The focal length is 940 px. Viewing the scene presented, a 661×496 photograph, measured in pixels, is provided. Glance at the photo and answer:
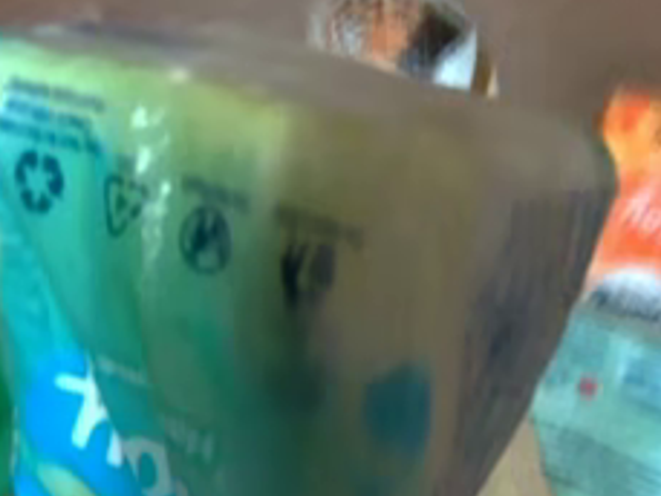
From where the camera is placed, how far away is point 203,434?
71 mm

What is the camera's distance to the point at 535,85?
12.34 inches

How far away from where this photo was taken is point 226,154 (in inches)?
2.72

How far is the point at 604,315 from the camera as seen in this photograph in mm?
272

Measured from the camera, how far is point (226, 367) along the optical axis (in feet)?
0.230

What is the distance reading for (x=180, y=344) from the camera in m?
0.071

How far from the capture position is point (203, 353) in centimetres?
7.1
